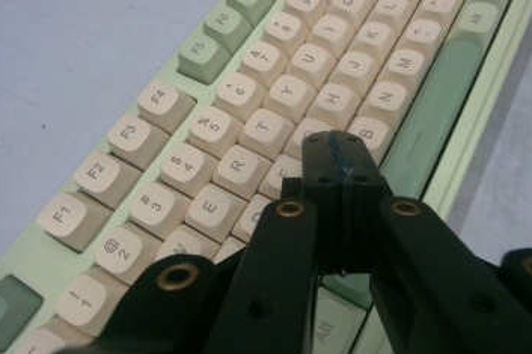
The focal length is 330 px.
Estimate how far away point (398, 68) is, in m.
0.135
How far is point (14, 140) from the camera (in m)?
0.188
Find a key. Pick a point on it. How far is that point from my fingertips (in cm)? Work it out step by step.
Where the fingertips would meet: pixel (326, 167), depth ≈ 10.8 cm
Key: pixel (73, 216), depth ≈ 11.8 cm
Ahead = object depth - fingertip depth = 11.8 - 10.8 = 1.0 cm
Right of the fingertips ≈ -9.2 cm
Down from the fingertips ≈ 1.7 cm
Total distance = √(ahead² + right² + down²) = √(1.0² + (-9.2)² + 1.7²) = 9.4 cm
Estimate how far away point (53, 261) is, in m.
0.121
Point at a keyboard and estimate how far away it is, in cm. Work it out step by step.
Position in the image: (383, 70)
Opposite edges: (40, 212), (518, 42)
Span in pixels = √((518 - 40)² + (212 - 42)²) = 507 px
Actual span ≈ 20.6 cm
Distance from the camera = focal length · actual span / span in pixels = 330 · 20.6 / 507 = 13.4 cm
